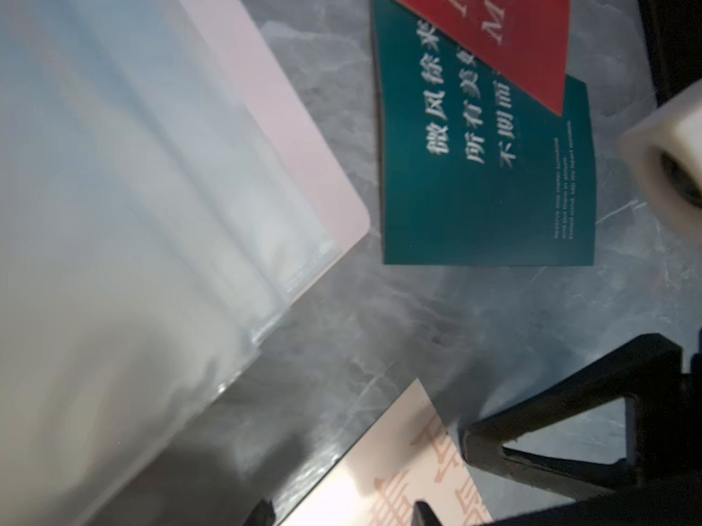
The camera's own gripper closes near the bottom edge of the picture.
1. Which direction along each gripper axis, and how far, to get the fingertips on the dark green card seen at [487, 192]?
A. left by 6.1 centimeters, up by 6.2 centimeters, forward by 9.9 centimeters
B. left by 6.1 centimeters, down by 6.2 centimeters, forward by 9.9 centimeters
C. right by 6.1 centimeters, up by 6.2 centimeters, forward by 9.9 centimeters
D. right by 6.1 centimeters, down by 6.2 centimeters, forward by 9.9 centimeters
C. right by 6.1 centimeters, up by 6.2 centimeters, forward by 9.9 centimeters
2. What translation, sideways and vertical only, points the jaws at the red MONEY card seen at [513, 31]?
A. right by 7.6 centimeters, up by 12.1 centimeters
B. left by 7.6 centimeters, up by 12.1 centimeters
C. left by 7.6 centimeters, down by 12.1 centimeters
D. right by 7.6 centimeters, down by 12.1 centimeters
A. right by 7.6 centimeters, up by 12.1 centimeters
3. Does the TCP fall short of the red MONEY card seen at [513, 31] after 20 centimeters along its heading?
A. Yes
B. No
B. No
